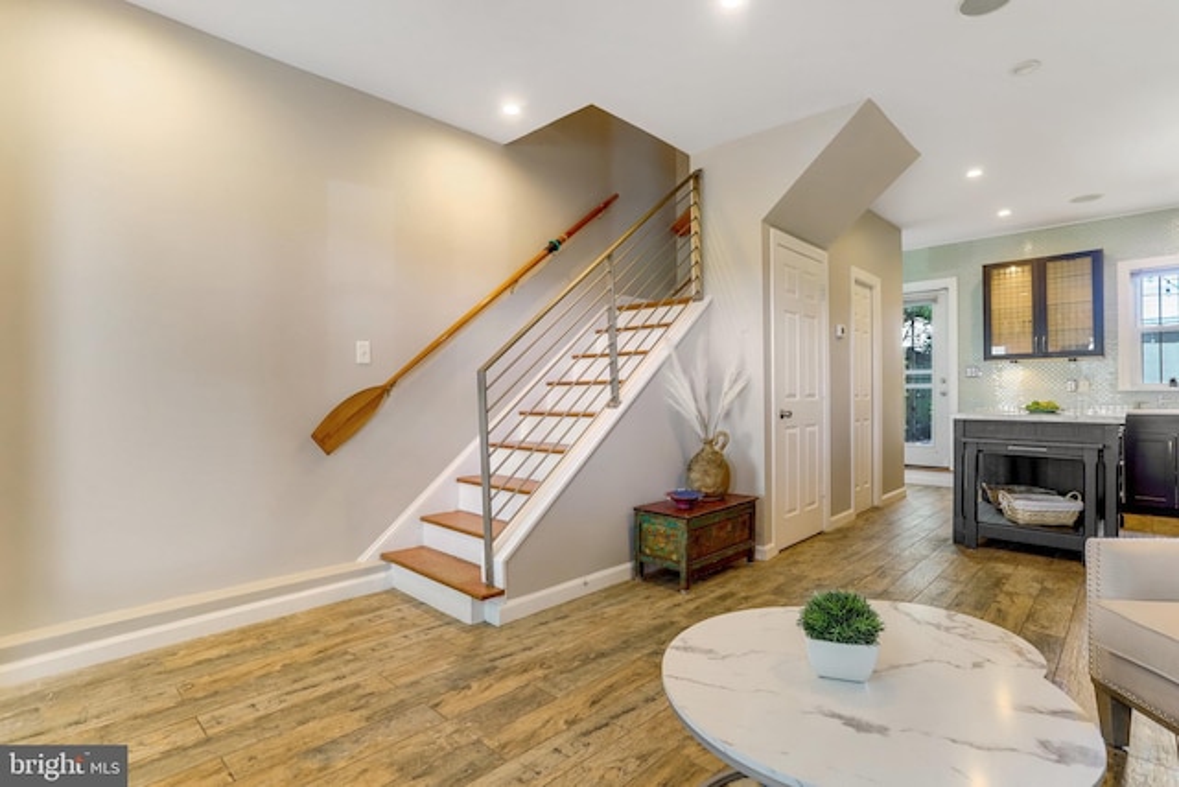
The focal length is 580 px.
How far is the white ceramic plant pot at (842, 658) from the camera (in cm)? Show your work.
Opposite edges: (807, 657), (877, 662)
True span ≈ 15.1 cm
Apparent span = √((877 − 807)² + (662 − 657)²) = 70 px
Depth = focal length × true span / apparent span = 580 × 15.1 / 70 = 125.1 cm
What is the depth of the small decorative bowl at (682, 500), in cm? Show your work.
Opposite edges: (667, 496), (702, 498)
True span ≈ 19.5 cm
Apparent span = √((702 − 667)² + (498 − 496)²) = 35 px
Depth = focal length × true span / apparent span = 580 × 19.5 / 35 = 323.1 cm
